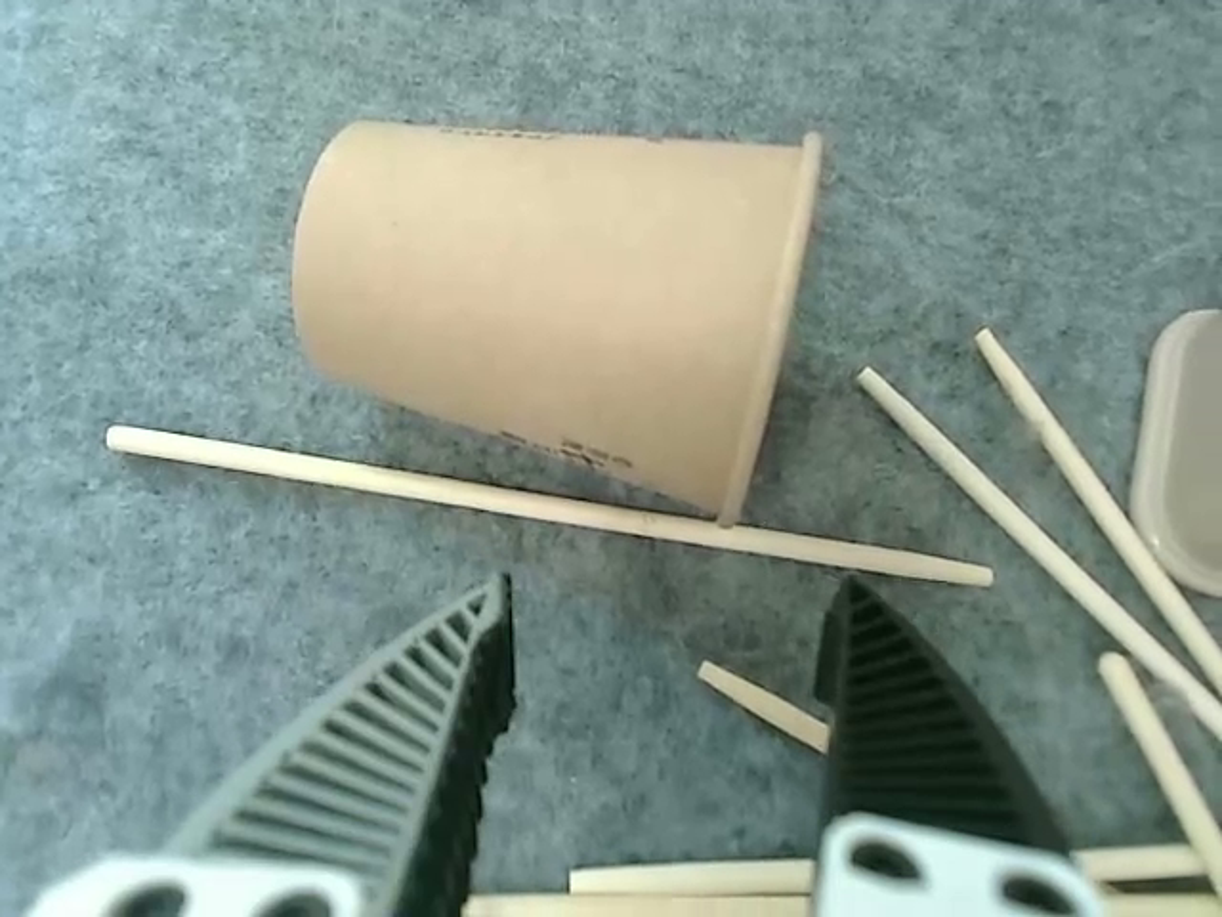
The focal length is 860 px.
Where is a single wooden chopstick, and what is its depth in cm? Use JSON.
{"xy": [537, 501], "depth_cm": 17.9}
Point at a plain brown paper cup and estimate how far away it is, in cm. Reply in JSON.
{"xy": [556, 316], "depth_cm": 13.1}
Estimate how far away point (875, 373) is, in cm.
18.7
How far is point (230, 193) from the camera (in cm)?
19.6
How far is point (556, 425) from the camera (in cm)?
14.1
